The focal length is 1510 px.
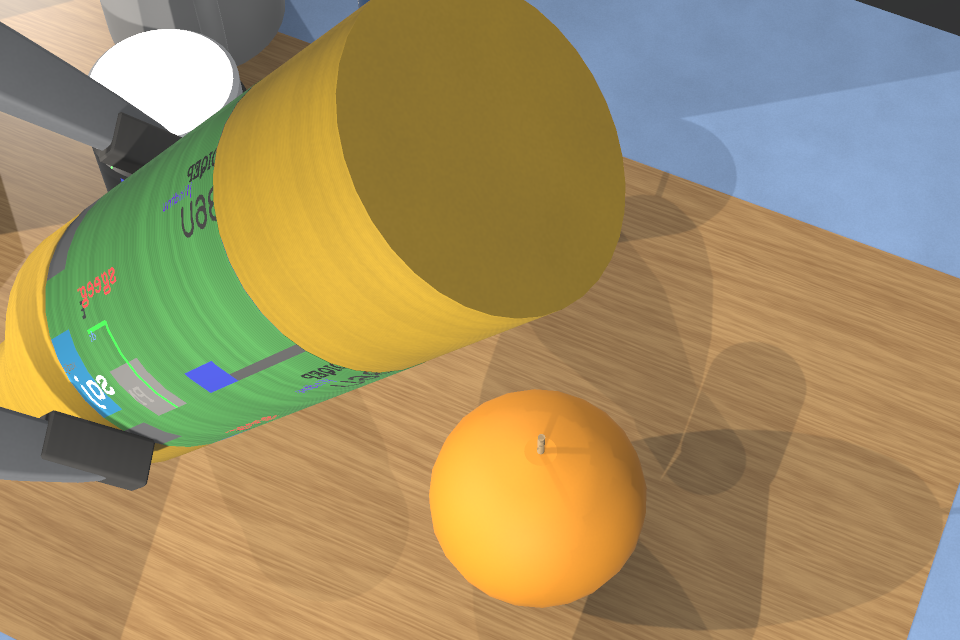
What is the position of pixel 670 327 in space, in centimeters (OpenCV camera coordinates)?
(8.0, 0.3, 63.0)

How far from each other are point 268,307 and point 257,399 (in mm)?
37

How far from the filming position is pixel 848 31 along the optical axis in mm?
719

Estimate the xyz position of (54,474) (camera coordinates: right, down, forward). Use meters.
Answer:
(-0.087, 0.031, 0.307)

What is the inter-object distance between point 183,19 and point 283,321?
0.446 meters

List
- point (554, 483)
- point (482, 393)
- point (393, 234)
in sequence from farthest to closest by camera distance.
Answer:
point (482, 393) > point (554, 483) > point (393, 234)

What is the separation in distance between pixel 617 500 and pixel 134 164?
0.795 feet

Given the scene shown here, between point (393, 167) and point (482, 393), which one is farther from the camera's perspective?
point (482, 393)

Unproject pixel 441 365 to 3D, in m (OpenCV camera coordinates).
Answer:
(-0.016, 0.019, 0.621)

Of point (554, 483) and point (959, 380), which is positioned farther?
point (959, 380)

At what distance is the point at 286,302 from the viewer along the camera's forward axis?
25.5 centimetres

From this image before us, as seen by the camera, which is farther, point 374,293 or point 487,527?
point 487,527

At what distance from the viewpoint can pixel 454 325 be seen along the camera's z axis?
0.803 ft

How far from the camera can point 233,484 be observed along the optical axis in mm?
592

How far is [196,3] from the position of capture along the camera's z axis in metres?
0.627

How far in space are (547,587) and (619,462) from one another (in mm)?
50

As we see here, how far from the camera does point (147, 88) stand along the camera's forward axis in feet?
1.838

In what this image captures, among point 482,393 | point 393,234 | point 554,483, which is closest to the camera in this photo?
point 393,234

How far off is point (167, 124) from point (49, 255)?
0.772ft

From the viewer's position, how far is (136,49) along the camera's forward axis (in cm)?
57.1

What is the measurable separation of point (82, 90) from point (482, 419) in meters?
0.236

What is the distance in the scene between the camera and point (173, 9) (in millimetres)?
667

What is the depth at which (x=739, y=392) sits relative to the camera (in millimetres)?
614
